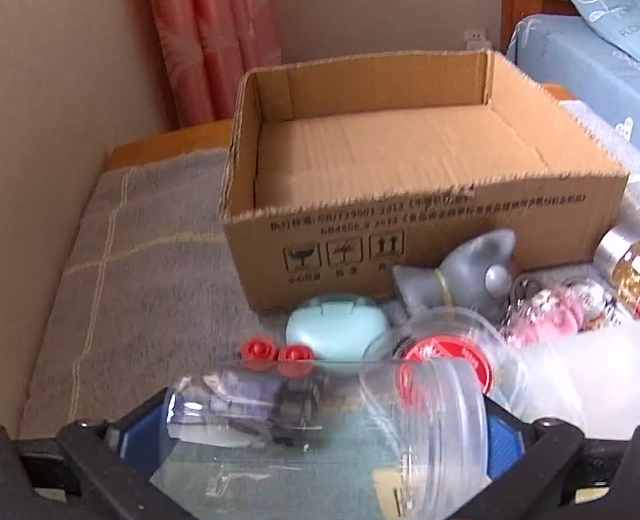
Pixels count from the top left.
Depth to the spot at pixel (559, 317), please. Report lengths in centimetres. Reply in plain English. Depth: 24.5 cm.
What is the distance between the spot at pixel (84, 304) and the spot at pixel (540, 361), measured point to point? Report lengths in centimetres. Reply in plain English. Approximately 30.4 cm.
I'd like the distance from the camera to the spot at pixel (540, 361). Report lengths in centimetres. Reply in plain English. 20.5 cm from the camera.
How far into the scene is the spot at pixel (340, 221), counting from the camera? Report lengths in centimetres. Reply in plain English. About 25.3 cm.
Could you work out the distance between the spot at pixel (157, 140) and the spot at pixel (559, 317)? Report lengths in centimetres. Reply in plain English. Approximately 44.4 cm.
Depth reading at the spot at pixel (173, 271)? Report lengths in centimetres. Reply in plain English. The spot at pixel (173, 271) sits about 33.0 cm away.
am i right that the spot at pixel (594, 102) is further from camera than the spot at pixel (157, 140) Yes
